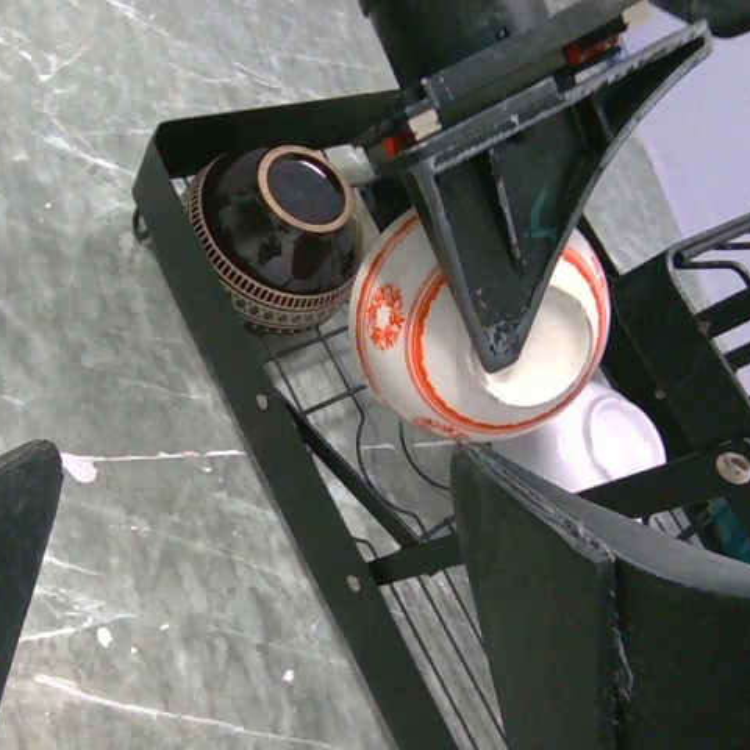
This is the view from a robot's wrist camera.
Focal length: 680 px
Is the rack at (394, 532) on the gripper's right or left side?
right
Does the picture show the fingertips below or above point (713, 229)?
below
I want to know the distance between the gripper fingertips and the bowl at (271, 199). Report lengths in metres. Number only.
0.217
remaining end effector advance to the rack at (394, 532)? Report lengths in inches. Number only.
2.1
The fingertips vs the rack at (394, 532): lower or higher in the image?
higher
